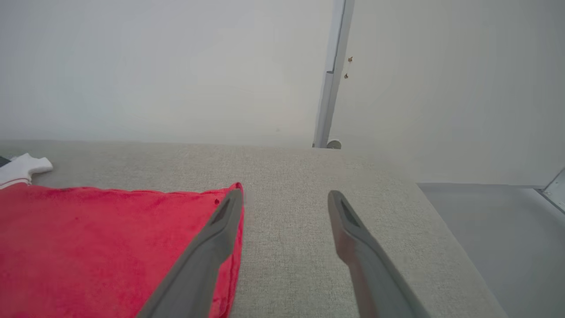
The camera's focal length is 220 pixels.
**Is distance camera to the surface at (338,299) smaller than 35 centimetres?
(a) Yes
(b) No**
(a) Yes

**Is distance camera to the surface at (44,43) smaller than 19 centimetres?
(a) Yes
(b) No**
(b) No

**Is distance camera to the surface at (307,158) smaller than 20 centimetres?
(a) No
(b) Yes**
(a) No

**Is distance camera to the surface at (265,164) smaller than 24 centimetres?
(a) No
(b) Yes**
(a) No

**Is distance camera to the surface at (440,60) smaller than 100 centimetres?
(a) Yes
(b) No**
(a) Yes

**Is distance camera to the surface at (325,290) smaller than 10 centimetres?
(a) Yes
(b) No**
(b) No

